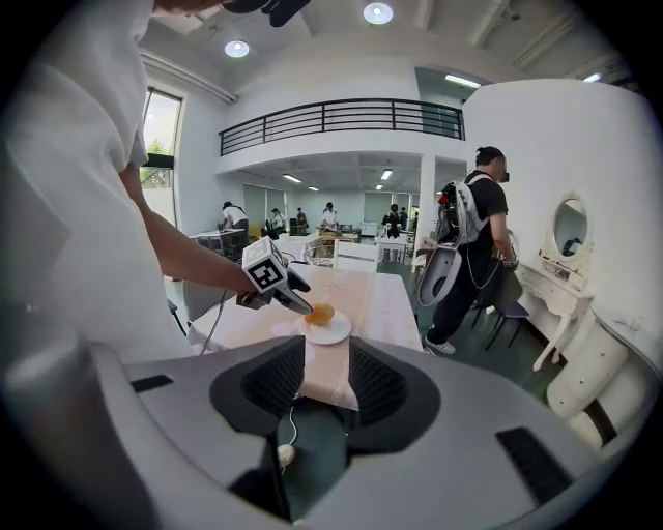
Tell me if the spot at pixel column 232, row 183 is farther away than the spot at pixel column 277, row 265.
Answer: Yes
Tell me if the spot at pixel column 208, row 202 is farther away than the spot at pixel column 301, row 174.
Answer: No
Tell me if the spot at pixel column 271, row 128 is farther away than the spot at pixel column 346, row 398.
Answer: Yes
